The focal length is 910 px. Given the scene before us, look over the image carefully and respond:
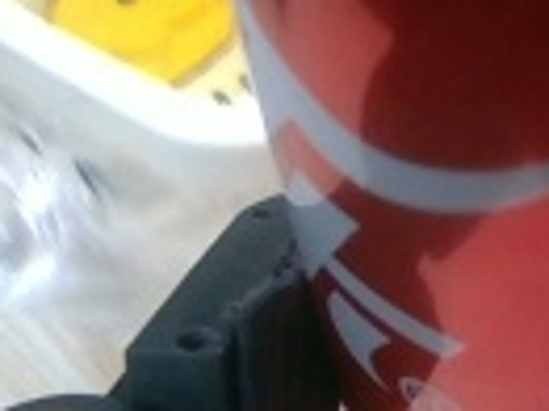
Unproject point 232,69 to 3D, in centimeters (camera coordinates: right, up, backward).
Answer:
(-1.4, 5.2, -36.0)

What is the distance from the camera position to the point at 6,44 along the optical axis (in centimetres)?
20.7

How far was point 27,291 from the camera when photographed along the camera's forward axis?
0.794 feet

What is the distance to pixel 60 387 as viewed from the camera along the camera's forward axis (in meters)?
0.32

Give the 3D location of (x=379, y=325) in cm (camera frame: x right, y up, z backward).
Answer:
(0.8, -0.9, -6.6)

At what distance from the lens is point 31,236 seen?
244mm

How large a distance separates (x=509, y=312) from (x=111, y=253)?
0.18 m

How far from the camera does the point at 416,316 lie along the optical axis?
61 millimetres

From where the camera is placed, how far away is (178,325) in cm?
7.7

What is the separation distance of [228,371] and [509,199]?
0.105ft

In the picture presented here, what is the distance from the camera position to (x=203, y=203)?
0.19m

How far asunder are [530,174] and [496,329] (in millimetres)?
14

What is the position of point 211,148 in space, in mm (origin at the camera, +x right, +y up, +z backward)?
(-10, 11, -176)

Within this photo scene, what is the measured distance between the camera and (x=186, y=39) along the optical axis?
1.118 feet

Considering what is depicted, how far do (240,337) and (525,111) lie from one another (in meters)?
0.04

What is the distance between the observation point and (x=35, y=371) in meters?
0.33
